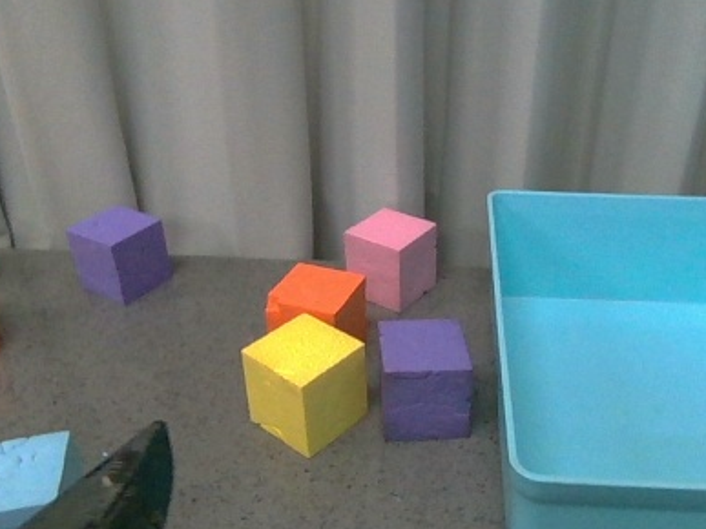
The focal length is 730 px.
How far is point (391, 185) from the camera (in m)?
0.679
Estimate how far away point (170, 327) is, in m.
0.618
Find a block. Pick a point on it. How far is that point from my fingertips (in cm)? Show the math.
Where the fingertips would meet: pixel (443, 442), depth ~ 10.0 cm
Block: pixel (305, 378), depth ~ 45.7 cm
Ahead = object depth - fingertip depth = 45.7 - 10.0 = 35.7 cm
Right of the fingertips ~ -5.8 cm
Down from the fingertips ~ 4.0 cm
Total distance = sqrt(ahead**2 + right**2 + down**2) = sqrt(35.7**2 + (-5.8)**2 + 4.0**2) = 36.4 cm
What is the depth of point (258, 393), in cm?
49.1
